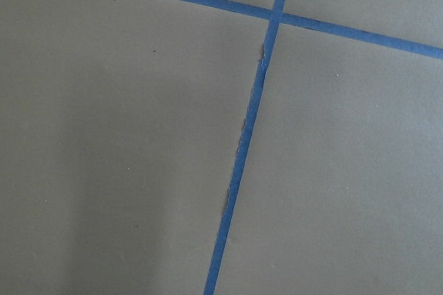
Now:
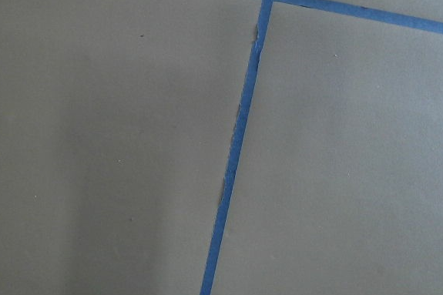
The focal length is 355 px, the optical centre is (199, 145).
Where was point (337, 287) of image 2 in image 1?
out of view
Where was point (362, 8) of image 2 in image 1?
[363, 31]
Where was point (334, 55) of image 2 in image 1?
[336, 75]
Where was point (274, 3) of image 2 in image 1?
[280, 24]
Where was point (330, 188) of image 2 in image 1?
[330, 201]
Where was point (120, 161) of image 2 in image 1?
[129, 169]
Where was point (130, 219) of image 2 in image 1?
[137, 226]
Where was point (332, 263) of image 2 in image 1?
[330, 273]
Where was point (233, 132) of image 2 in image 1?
[238, 145]
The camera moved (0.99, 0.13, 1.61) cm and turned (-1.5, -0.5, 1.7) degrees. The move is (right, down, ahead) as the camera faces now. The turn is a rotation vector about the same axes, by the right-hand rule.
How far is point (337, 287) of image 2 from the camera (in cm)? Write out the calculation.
In image 1: out of view, so can't triangulate
Depth ≈ 34.5 cm
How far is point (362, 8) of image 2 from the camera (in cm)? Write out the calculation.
In image 1: (363, 31)
Lens distortion: small
With the camera's turn undone = (363, 31) rotated by (1.5, 0.5, -1.7) degrees = (365, 15)
Disparity in y = 15 − 8 = 7 px, too small to triangulate
Depth ≈ 32.8 cm
